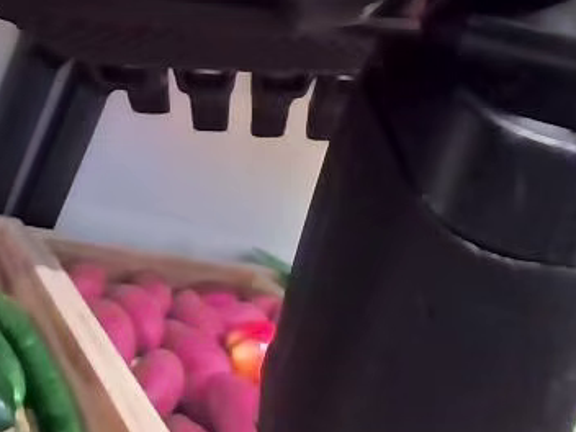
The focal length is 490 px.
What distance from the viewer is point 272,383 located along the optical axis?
75 millimetres

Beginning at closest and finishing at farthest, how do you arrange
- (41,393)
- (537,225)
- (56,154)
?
(537,225) < (41,393) < (56,154)

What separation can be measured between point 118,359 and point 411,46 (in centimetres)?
41.3

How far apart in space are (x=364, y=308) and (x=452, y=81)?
0.026 meters

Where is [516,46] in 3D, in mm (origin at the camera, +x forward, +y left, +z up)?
(48, -23, 17)

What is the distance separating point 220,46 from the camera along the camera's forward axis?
0.064m

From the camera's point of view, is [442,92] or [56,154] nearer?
[442,92]

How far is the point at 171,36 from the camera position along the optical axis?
0.061 metres

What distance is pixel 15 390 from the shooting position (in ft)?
1.124

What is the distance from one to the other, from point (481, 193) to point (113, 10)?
4.4cm

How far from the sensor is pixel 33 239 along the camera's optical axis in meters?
0.541

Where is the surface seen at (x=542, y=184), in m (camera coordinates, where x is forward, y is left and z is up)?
(0.046, -0.023, 0.003)

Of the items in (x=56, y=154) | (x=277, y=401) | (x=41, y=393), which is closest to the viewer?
(x=277, y=401)

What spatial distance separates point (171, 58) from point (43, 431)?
35.7cm

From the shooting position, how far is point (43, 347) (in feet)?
1.277

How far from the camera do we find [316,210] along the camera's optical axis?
0.065 m

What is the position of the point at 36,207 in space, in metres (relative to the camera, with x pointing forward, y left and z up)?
(0.588, 0.307, 0.011)

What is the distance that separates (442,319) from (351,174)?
19mm

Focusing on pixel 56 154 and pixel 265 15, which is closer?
pixel 265 15

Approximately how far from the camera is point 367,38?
61 mm

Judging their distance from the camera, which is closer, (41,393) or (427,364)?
(427,364)

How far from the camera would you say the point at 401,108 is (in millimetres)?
52

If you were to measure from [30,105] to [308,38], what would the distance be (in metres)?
0.593
